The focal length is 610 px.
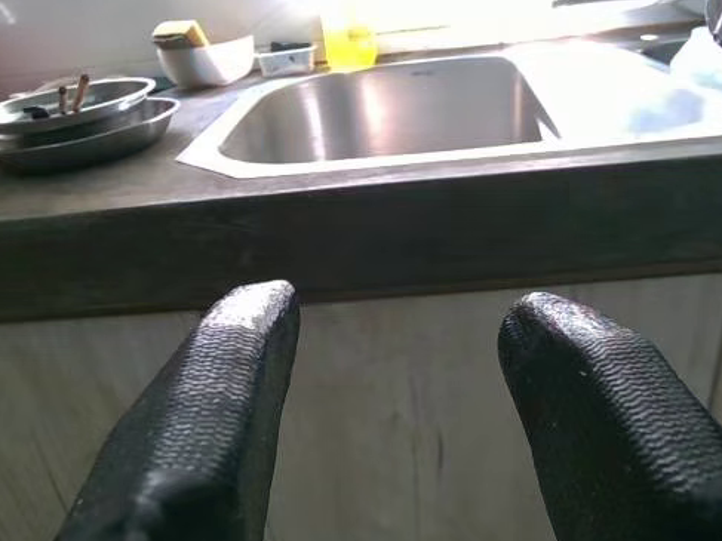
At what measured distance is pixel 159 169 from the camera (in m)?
0.478

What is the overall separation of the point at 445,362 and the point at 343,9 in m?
0.536

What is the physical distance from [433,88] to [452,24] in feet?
0.351

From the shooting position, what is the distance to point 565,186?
0.376 meters

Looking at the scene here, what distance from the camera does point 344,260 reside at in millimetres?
412

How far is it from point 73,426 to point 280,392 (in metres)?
0.512

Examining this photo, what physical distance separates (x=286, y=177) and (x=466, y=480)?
0.299m

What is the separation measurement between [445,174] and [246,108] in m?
0.356

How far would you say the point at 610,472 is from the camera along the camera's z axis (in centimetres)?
6.6

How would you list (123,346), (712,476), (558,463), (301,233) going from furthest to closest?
(123,346) → (301,233) → (558,463) → (712,476)

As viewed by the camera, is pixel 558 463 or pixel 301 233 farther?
pixel 301 233

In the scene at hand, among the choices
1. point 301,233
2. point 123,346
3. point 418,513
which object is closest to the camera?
point 301,233

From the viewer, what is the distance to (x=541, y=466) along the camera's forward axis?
8.7 centimetres

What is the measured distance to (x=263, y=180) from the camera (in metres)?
0.420

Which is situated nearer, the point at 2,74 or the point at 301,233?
the point at 301,233

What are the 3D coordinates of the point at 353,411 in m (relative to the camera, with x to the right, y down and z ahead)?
(-0.006, 0.113, 0.489)

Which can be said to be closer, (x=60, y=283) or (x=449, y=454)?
(x=60, y=283)

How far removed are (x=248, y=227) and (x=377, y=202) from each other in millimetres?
89

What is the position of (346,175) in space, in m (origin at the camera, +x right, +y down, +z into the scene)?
(-0.010, -0.064, 0.408)

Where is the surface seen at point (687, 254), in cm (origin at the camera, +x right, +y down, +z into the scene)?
(21.3, -1.1, 39.6)

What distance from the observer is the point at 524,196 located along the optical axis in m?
0.381

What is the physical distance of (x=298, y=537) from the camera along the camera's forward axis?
566 millimetres

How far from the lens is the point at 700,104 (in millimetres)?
503
